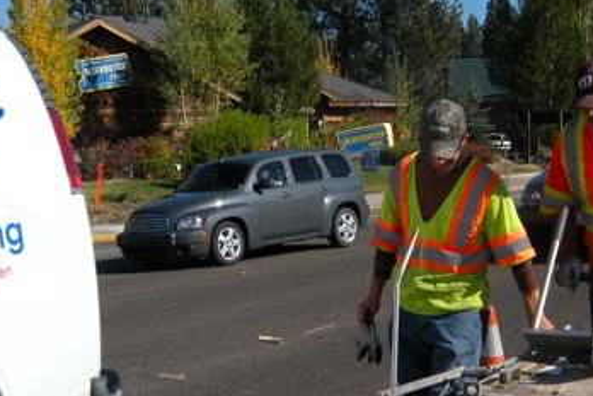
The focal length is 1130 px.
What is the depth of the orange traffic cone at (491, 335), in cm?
522.7
